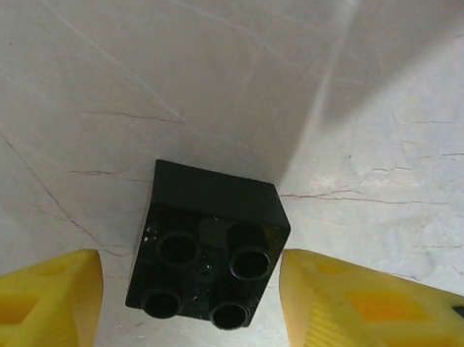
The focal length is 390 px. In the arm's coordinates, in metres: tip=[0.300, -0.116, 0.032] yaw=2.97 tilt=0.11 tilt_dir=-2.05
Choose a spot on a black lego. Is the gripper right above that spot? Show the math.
Black lego: at (208, 247)
Spot straight below the gripper: (190, 271)
Gap right in the picture ≈ 0.003 m
Gap up in the picture ≈ 0.011 m
Picture right, in the arm's axes = (cos(yaw), sin(yaw)) = (cos(2.97), sin(2.97)) = (-0.985, 0.171)
Picture up, in the arm's axes = (-sin(yaw), cos(yaw)) = (-0.171, -0.985)
Move = gap right × picture right + gap up × picture up = 0.003 × (-0.985, 0.171) + 0.011 × (-0.171, -0.985) = (-0.005, -0.010) m
Goal = tip + move = (0.300, -0.116) + (-0.005, -0.010) = (0.295, -0.126) m
Distance to move = √((-0.005)² + (-0.010)²) = 0.011 m
Lined up (within 0.02 m)? 0.011 < 0.02, so yes
